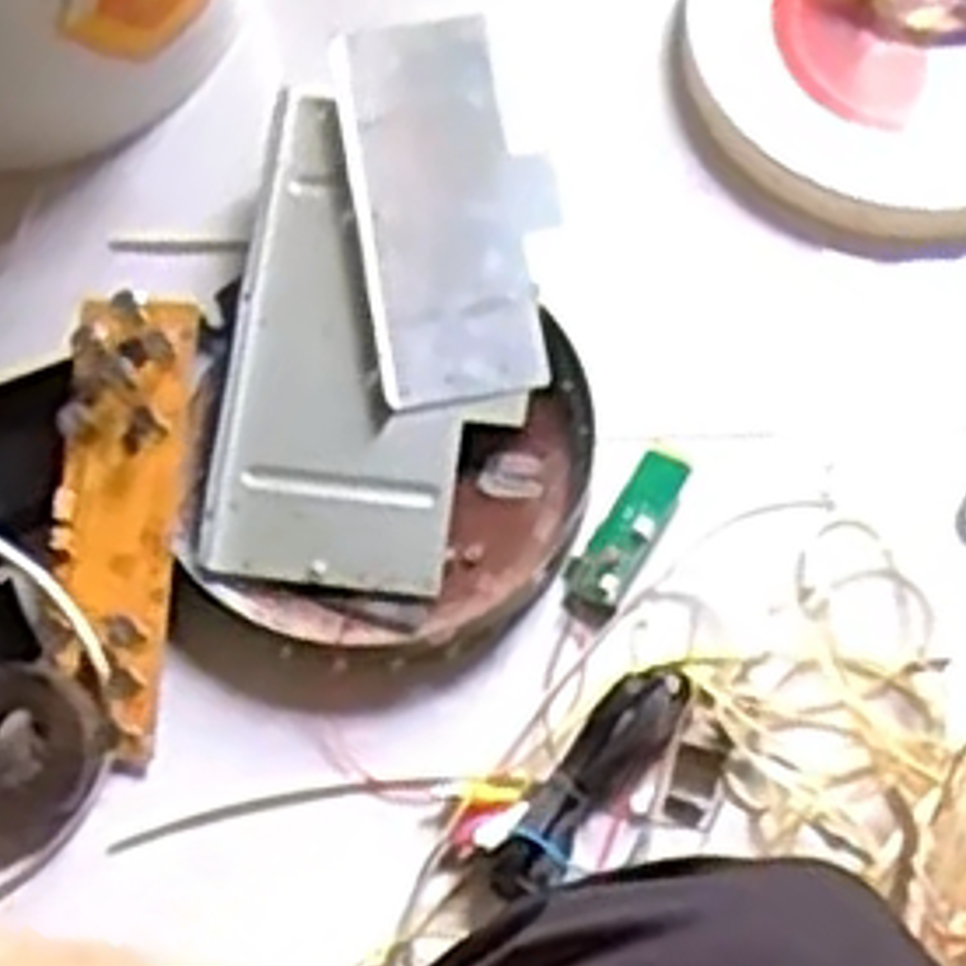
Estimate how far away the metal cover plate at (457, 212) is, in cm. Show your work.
Edges: (425, 21), (487, 404)
Actual span ~ 17.8 cm
Span in pixels = sqrt((487 - 425)**2 + (404 - 21)**2) = 388 px
Focal length ~ 1980 px
Depth = focal length * actual span / span in pixels = 1980 * 17.8 / 388 = 90.8 cm
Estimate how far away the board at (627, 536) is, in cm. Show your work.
Edges: (675, 454), (574, 614)
Actual span ~ 8.5 cm
Span in pixels = sqrt((675 - 574)**2 + (614 - 454)**2) = 189 px
Depth = focal length * actual span / span in pixels = 1980 * 8.5 / 189 = 89.0 cm
